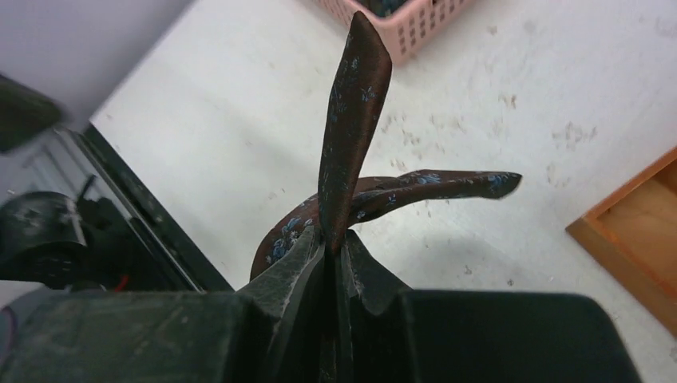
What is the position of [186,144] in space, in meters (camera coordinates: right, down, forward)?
(-0.210, -0.065, 0.485)

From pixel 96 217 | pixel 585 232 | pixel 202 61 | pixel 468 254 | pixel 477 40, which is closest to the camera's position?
pixel 585 232

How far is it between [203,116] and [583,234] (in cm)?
46.7

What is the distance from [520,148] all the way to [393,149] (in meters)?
0.128

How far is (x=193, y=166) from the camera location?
46.9 cm

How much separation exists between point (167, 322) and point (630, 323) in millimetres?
369

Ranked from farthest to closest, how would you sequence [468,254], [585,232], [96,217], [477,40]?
[96,217]
[477,40]
[468,254]
[585,232]

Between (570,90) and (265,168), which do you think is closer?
(570,90)

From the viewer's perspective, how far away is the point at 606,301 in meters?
0.288

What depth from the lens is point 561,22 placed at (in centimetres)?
37.4

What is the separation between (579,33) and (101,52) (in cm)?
66.8

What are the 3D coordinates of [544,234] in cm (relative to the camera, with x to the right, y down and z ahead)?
(19.3, 4.1, 31.8)

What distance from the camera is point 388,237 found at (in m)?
0.360

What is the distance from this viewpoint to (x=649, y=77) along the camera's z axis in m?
0.331

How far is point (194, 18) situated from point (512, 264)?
0.584m

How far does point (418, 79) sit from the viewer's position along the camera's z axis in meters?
0.406

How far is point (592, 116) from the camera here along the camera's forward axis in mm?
336

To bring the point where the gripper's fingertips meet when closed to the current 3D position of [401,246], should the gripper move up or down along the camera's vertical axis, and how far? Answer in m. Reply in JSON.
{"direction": "down", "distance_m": 0.039}

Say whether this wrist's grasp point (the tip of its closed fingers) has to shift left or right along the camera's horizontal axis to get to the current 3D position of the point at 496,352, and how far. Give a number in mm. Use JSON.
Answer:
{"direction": "right", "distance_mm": 17}

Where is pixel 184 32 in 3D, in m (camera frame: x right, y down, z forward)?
(-0.249, -0.260, 0.562)

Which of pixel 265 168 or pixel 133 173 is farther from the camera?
pixel 133 173

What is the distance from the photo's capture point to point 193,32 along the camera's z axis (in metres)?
0.554

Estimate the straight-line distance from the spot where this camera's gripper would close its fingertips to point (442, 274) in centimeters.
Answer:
22.2

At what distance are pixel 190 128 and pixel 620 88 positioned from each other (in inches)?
20.15

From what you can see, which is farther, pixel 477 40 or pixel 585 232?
pixel 477 40

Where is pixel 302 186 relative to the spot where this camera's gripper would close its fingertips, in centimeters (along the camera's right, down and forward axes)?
(-3.6, -2.4, 25.9)

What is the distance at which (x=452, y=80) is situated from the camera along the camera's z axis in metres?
0.393
